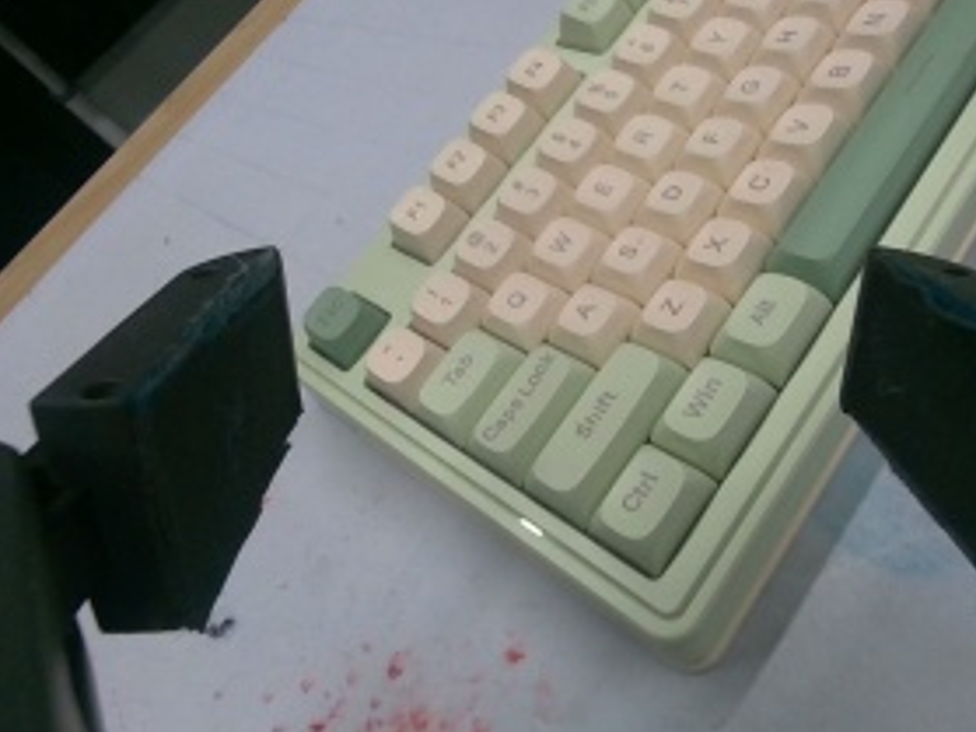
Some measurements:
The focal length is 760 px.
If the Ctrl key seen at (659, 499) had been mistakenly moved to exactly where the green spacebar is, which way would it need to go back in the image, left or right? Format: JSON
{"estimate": "left"}
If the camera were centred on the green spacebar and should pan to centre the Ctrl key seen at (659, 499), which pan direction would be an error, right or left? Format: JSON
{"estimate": "right"}
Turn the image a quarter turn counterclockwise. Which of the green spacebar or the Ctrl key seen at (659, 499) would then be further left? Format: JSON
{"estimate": "the green spacebar"}
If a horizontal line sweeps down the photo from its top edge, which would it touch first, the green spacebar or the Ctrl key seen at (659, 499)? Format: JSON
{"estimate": "the green spacebar"}
